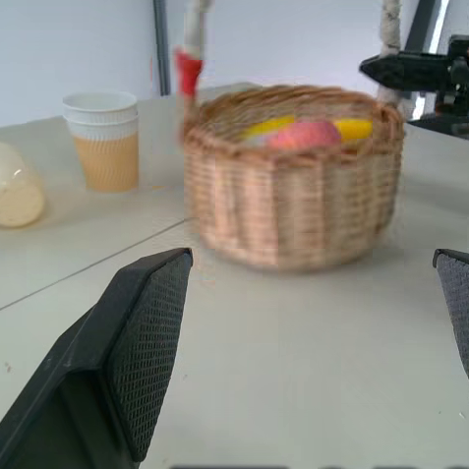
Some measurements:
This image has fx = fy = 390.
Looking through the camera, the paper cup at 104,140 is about 39cm away.
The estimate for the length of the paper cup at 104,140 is 11cm.
